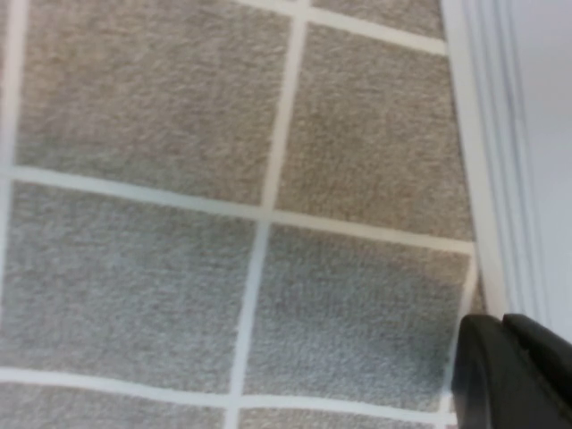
(1) Distance of the surface at <434, 136> from camera < 10 inches?
Solution: Yep.
(2) I want to know how far the surface at <53, 226> is from the camera.
Solution: 4.0 inches.
(3) What's the camera depth reading for the surface at <66, 239>?
Solution: 4.0 inches.
(4) Checking: how far is the surface at <314, 33> from my camera right now?
Solution: 4.1 inches.
(5) depth of the surface at <141, 124>
Solution: 4.0 inches.
